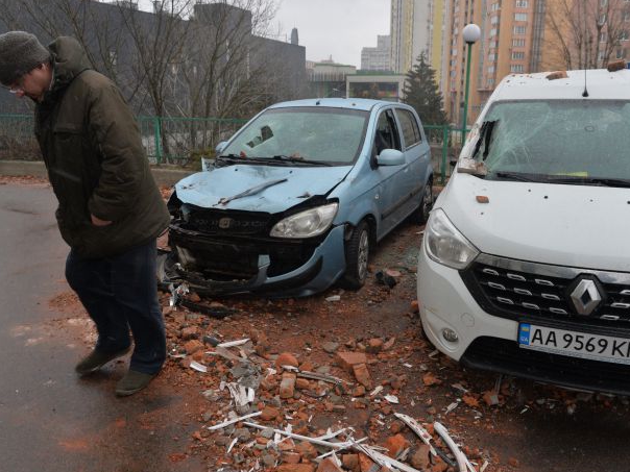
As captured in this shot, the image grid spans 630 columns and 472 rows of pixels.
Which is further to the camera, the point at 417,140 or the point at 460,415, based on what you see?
the point at 417,140

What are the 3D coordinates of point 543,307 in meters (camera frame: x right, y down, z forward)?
(1.15, 0.36, 2.67)

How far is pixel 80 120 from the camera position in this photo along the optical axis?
2672mm

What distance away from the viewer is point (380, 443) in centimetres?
272

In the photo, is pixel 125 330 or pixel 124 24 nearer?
pixel 125 330

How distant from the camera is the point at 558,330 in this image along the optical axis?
261cm

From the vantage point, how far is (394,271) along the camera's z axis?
5.36m

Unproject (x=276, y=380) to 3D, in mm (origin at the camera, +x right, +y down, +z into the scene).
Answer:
(-225, 862, 3222)

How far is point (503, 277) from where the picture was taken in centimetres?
275

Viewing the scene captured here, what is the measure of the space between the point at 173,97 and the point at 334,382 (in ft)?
41.4

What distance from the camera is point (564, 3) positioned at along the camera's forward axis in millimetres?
33670

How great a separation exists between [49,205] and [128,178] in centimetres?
686

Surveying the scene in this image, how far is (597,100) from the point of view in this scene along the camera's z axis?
389 cm

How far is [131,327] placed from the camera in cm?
314

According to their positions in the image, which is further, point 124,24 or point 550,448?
point 124,24

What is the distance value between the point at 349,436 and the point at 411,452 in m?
0.32

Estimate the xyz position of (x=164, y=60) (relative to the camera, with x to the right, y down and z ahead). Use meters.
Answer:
(-3.57, -4.16, 12.96)

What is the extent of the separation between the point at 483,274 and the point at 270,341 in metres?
1.69

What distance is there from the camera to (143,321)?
122 inches

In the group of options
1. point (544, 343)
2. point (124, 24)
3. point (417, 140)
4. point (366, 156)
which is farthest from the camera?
point (124, 24)

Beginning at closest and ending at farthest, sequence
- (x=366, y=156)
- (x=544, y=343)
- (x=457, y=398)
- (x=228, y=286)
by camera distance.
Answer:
(x=544, y=343) < (x=457, y=398) < (x=228, y=286) < (x=366, y=156)

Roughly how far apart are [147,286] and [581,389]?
2325mm

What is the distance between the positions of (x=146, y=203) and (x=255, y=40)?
14050mm
